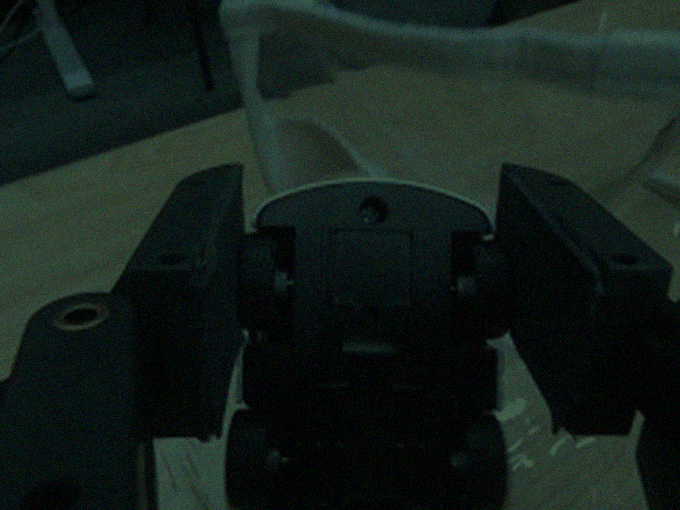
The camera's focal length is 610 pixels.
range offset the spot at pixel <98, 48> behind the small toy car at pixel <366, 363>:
1.53 metres
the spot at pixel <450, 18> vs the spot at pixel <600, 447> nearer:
the spot at pixel <600, 447>
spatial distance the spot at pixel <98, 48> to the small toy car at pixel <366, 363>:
1.77 metres
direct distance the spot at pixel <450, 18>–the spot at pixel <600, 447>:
1.68 metres
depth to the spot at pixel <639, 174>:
0.37 metres
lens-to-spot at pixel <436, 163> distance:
0.38 metres
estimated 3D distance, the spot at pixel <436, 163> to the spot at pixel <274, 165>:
0.21 metres
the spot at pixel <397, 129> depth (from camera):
0.40 metres
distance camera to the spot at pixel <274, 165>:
0.18 metres
